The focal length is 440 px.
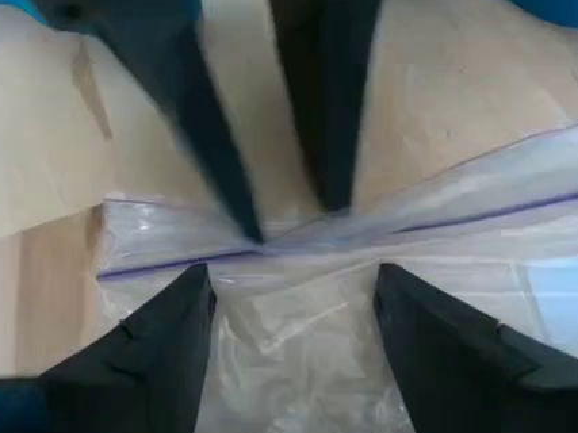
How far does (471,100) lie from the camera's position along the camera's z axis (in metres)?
0.140

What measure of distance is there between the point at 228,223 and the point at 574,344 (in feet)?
0.298

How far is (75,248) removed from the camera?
0.380 feet

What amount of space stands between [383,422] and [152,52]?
95mm

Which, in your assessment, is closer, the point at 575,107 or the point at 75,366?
the point at 75,366

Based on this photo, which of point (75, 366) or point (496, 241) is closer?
point (75, 366)

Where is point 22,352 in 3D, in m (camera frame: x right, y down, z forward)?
(-0.068, 0.034, 0.106)

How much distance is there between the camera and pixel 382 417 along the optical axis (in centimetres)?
10.2

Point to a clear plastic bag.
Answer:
[440,248]

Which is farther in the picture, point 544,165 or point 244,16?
point 244,16

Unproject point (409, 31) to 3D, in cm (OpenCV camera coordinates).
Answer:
(4.0, -6.2, 15.1)

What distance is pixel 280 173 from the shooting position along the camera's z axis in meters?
0.130

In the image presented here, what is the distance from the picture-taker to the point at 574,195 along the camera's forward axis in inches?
4.94

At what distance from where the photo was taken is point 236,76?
145 mm

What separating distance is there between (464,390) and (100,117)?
0.402 ft

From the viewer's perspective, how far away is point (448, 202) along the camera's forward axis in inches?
4.89

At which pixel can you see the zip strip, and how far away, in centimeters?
(234,253), 11.7 centimeters

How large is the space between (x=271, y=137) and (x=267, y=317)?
5.6cm

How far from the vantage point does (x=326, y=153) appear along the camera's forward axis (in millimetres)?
103
